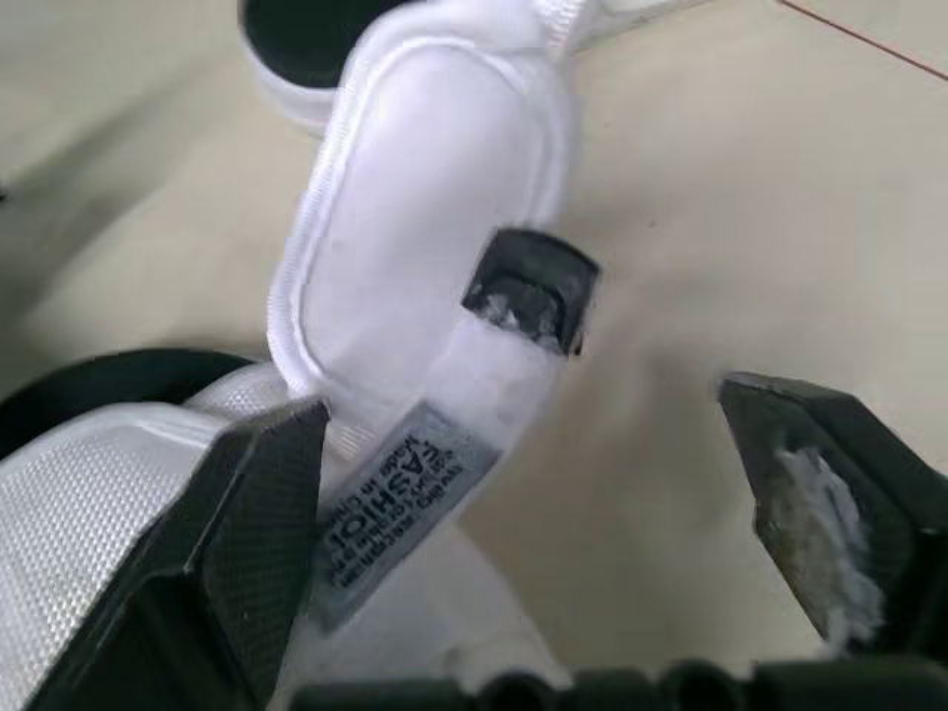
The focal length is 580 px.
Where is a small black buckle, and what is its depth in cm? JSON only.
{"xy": [533, 291], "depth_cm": 8.9}
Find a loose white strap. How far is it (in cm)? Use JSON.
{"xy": [501, 376], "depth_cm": 8.6}
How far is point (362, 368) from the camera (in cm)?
11.8
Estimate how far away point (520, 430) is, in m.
0.084
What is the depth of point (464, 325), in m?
0.089
